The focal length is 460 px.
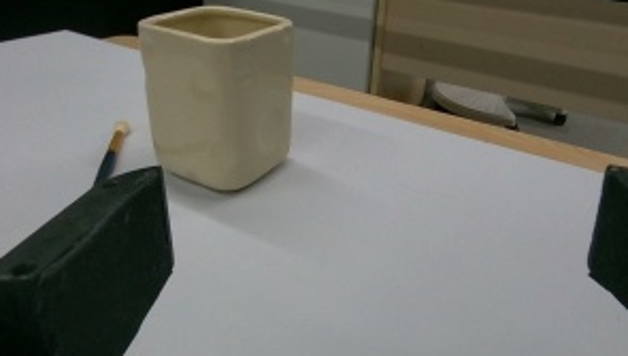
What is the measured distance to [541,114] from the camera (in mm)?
1984

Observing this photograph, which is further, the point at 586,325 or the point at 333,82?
the point at 333,82

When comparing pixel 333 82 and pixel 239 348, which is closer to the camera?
pixel 239 348

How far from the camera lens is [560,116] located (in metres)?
2.02

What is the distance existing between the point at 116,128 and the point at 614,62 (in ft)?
4.24

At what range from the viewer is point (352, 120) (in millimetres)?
444

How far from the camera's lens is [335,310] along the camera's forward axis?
235mm

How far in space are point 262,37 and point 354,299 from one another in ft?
0.53

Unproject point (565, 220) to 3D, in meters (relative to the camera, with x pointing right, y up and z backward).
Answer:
(0.173, -0.029, -0.310)

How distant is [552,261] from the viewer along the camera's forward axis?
273 millimetres

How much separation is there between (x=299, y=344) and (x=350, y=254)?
2.76 inches

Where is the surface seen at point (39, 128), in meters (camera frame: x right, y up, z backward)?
(-0.230, 0.042, -0.399)

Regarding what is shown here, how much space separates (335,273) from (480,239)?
9.9 cm

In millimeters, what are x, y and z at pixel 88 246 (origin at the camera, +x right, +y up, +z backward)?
(-32, -10, -69)

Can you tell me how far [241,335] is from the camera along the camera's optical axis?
220mm

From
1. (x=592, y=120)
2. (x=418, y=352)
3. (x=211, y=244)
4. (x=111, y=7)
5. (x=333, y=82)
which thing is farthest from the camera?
(x=592, y=120)

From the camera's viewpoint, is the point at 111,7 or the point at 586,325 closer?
the point at 586,325

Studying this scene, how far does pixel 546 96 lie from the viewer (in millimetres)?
1329

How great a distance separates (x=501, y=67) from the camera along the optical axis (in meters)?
1.36

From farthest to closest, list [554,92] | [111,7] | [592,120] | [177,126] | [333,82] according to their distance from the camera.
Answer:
[592,120] → [333,82] → [111,7] → [554,92] → [177,126]

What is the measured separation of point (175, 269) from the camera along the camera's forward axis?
0.26m

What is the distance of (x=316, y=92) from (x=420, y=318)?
37.3 centimetres

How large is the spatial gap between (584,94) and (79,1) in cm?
149.5
